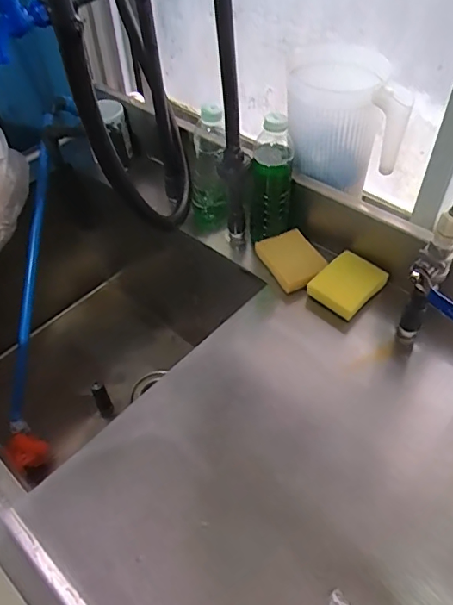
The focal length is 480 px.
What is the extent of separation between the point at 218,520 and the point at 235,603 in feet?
0.253

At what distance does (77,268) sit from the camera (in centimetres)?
119.4

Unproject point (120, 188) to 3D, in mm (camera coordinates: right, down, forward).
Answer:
(-142, -152, 642)

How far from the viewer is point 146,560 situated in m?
0.496

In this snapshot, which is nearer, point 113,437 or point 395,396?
point 113,437

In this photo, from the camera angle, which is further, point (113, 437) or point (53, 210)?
point (53, 210)

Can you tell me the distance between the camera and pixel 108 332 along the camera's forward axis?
3.845ft

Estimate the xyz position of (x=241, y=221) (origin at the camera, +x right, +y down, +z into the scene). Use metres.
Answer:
(0.025, -0.134, 0.790)

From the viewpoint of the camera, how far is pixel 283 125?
2.166 feet

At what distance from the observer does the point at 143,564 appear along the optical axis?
1.622 feet

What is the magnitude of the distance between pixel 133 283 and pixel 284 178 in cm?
64.1

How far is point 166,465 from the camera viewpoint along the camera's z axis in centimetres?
55.6

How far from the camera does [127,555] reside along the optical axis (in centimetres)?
50.0

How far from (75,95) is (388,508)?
21.77 inches

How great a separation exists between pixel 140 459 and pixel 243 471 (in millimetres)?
122

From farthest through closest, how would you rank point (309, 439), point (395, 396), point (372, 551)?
point (395, 396) > point (309, 439) > point (372, 551)

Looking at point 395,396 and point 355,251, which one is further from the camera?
point 355,251

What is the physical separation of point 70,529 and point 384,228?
1.862 ft

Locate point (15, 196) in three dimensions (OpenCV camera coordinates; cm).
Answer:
(-40.4, -20.4, 92.3)

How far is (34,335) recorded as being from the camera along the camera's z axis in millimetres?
1145

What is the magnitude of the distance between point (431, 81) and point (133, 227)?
73.9cm

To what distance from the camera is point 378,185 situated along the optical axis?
0.788 meters

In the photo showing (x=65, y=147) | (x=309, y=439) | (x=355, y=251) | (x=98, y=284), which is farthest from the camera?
(x=98, y=284)
